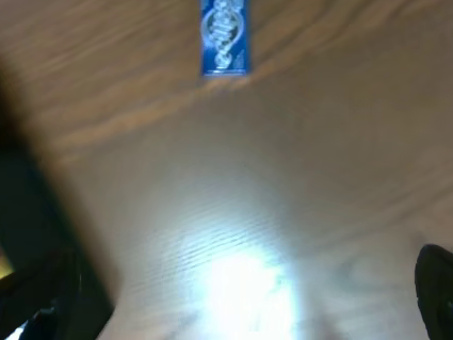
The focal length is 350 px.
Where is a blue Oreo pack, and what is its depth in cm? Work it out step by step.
Pixel: (226, 57)
Opposite edges: (200, 23), (248, 23)
Apparent size = 248 - 200 = 48 px
True size ≈ 3.7 cm
Distance = focal length × true size / apparent size = 350 × 3.7 / 48 = 27.0 cm
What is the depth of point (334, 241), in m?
0.309
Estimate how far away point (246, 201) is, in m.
0.308
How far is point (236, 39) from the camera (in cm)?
26.6
